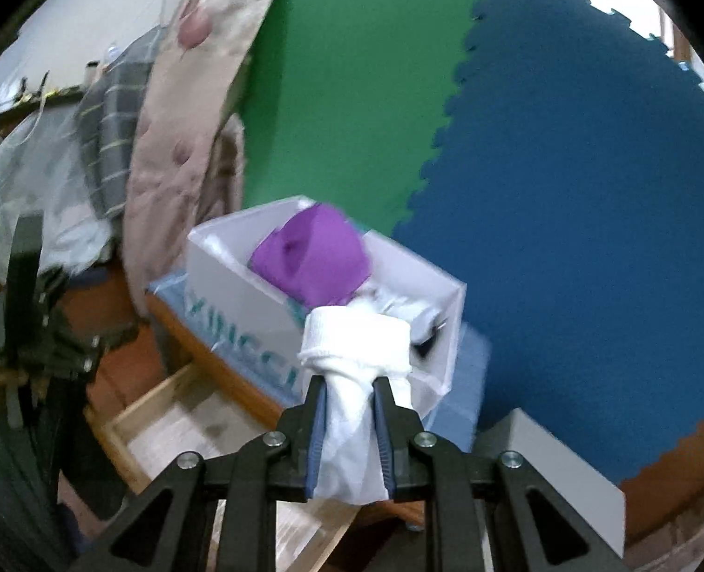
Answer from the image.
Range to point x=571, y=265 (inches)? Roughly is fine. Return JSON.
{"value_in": 16}
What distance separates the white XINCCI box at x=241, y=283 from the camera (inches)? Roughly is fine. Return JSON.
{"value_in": 11}
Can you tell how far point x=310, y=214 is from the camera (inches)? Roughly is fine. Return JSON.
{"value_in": 14}
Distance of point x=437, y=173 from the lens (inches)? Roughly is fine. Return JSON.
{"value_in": 20}
